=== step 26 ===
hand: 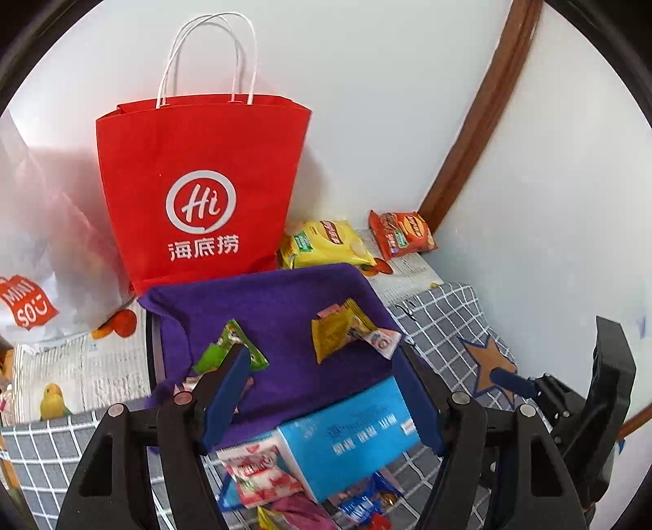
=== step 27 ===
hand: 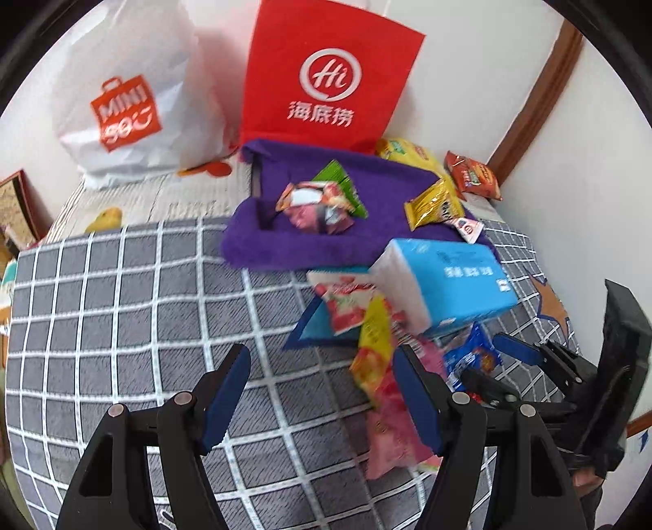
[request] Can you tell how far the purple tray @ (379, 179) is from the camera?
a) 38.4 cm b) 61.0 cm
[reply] a
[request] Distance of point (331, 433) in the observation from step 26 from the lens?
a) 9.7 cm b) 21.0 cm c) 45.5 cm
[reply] b
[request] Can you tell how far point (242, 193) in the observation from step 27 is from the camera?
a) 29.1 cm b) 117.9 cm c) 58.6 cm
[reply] a
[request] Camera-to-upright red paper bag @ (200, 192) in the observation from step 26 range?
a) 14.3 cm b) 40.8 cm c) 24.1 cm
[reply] c
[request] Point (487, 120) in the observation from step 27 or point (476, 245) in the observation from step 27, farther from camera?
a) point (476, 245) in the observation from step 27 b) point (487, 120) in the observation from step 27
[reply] b
